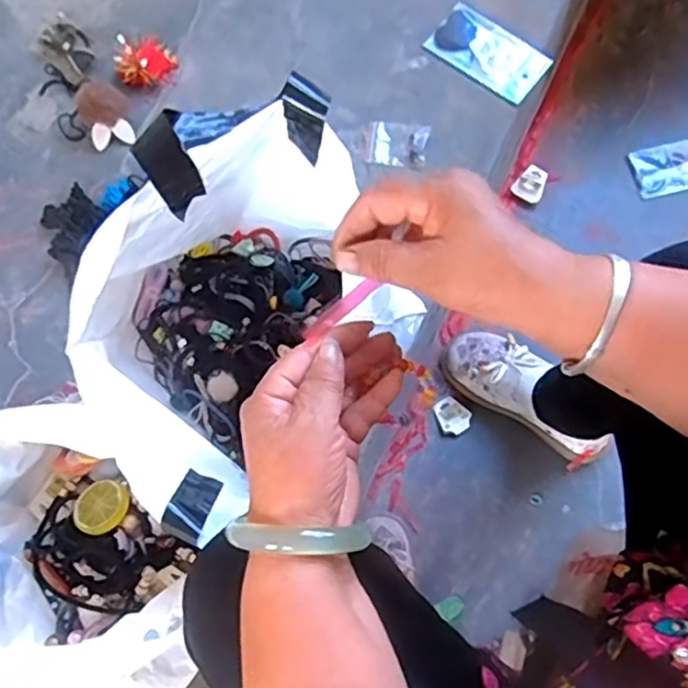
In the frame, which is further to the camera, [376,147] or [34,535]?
[376,147]

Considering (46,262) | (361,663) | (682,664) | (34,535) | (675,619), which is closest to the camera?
(682,664)

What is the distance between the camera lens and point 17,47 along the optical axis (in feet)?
2.83

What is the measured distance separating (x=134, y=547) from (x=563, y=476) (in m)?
0.54

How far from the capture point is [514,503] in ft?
2.64

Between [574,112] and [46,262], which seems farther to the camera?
[574,112]

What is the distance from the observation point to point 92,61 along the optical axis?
83.9 cm

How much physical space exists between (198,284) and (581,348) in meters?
0.43

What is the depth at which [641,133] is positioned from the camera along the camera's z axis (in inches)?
38.84

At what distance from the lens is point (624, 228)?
0.95 meters

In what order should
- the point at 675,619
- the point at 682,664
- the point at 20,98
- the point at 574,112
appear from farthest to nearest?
the point at 574,112, the point at 20,98, the point at 675,619, the point at 682,664

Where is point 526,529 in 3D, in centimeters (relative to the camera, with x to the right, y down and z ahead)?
(23.7, 24.1, 79.2)

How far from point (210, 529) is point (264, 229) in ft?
1.08

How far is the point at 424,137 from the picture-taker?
773mm

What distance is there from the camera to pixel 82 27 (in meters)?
0.86

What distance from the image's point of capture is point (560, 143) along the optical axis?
989 mm

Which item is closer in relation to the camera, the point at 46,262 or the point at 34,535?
the point at 34,535

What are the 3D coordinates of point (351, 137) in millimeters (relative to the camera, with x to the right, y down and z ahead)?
(12, -233, 787)

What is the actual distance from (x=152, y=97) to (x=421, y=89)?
0.32 meters

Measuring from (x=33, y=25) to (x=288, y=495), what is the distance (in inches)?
31.63

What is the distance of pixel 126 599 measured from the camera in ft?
1.89

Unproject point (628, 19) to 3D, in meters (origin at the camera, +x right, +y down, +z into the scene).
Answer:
(0.459, -0.509, 1.088)

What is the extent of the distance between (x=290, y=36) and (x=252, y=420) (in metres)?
0.66
